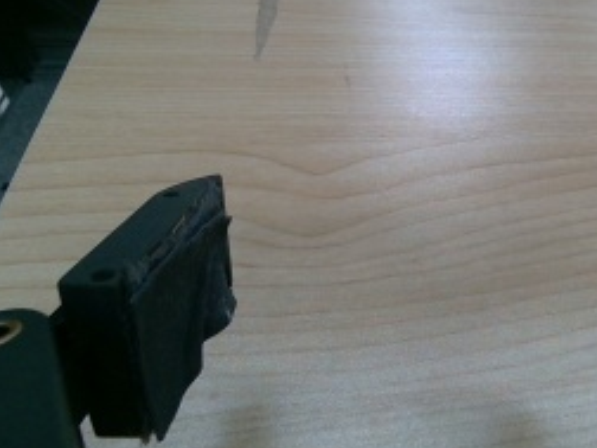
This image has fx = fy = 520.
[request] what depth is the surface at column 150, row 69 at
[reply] ~0.207 metres.
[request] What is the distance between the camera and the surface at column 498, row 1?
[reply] ~0.238 metres.
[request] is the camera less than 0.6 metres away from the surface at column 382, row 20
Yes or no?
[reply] Yes.
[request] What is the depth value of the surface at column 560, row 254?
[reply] ~0.141 metres.
